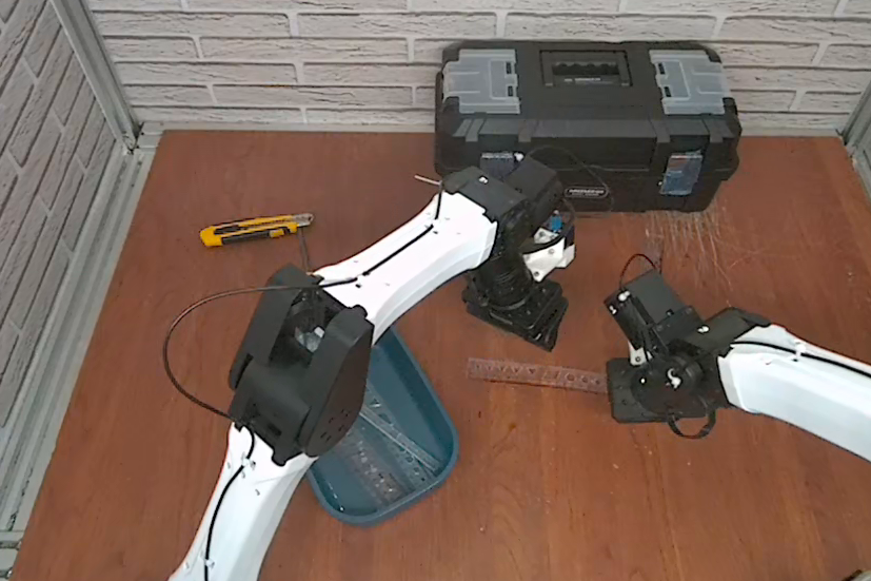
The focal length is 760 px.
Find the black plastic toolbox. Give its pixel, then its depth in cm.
(575, 124), 99.5 cm
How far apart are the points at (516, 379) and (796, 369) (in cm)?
43.2
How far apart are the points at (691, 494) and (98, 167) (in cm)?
96.8
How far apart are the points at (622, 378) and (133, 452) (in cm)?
57.7
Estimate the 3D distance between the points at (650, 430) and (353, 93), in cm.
67.1
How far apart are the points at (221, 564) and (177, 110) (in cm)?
81.3
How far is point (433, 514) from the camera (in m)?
0.86
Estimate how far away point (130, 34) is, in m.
1.13
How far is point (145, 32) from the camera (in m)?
1.13
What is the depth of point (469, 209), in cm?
69.3
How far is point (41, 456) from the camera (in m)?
0.91
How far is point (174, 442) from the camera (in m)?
0.91
